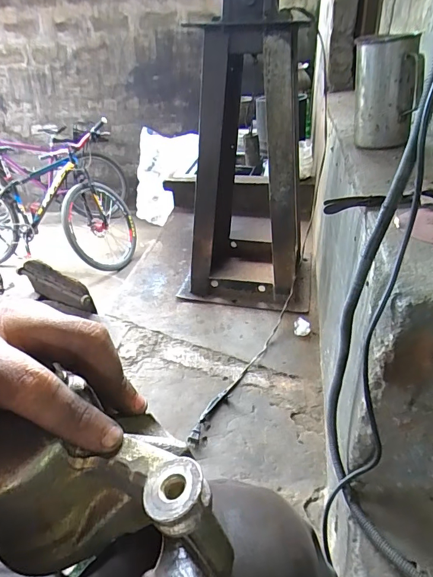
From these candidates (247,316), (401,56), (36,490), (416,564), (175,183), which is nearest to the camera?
(36,490)

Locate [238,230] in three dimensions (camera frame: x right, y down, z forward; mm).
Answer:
(99, -265, 1831)

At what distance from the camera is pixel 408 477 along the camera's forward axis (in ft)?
1.670

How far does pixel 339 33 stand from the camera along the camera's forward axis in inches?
58.30

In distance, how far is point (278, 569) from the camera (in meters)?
0.222

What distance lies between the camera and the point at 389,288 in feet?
1.379

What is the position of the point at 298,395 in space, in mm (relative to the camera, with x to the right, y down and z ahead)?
(192, 251, 936)

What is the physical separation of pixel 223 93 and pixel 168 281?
0.634 m

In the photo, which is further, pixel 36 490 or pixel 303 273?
pixel 303 273

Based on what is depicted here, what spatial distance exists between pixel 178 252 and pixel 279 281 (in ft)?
1.721

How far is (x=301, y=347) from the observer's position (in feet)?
3.615

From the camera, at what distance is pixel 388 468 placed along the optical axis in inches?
20.17

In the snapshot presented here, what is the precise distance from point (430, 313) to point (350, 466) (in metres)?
0.249

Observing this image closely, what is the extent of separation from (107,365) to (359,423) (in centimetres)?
40.1

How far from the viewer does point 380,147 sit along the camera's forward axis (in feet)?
2.696

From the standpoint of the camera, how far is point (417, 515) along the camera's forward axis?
489mm

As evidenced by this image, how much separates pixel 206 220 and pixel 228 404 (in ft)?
1.858

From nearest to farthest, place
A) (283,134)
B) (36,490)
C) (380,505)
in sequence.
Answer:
(36,490) → (380,505) → (283,134)

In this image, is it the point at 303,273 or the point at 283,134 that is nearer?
the point at 283,134

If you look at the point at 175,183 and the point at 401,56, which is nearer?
the point at 401,56

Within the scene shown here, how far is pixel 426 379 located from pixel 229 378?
61.6cm

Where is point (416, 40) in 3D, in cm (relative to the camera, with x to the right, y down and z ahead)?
(34.3, -42.6, 68.6)

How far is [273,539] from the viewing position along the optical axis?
23.4cm
